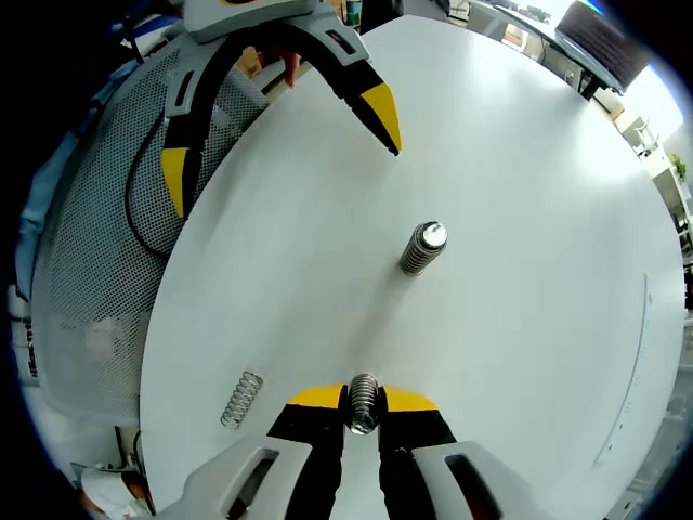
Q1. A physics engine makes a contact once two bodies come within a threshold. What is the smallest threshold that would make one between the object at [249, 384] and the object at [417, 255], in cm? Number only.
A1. 12.4

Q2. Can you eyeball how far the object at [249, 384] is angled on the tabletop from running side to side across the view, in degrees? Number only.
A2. 57

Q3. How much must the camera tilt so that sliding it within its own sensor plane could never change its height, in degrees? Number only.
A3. 15

